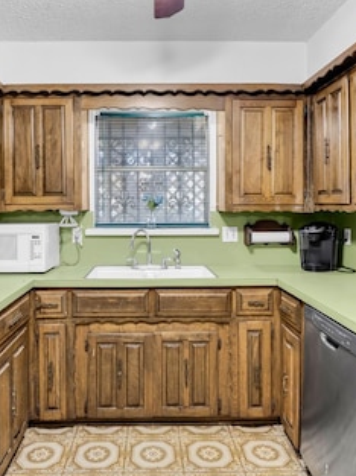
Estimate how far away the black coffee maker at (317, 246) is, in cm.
280.9
